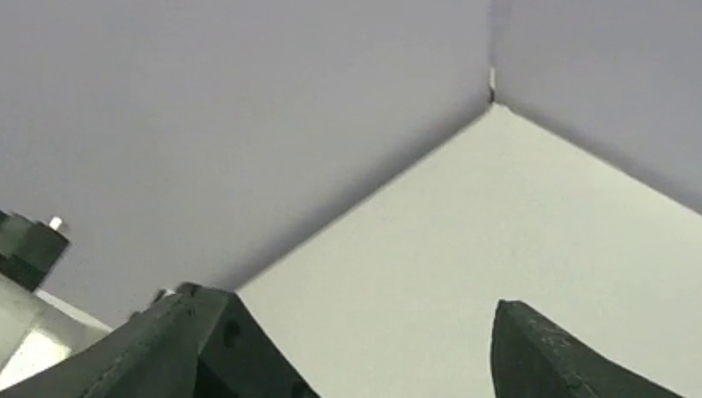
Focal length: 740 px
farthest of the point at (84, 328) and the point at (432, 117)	the point at (432, 117)
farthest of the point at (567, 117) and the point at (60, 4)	the point at (567, 117)
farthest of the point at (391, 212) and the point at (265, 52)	the point at (391, 212)
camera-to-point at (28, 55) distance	57.9 centimeters
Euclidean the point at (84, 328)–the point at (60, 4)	48.8 centimeters
